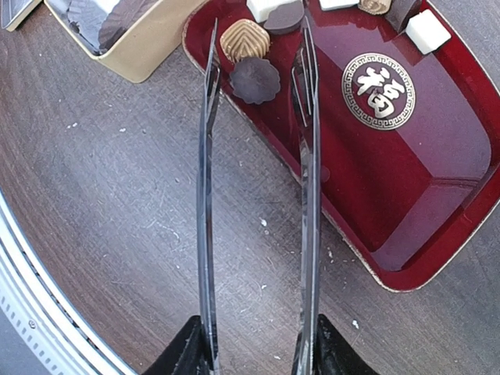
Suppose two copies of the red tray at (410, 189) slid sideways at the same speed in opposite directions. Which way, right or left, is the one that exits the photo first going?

right

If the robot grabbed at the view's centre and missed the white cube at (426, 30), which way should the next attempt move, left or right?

right

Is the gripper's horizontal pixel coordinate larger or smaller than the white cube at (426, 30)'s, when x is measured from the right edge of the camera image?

larger

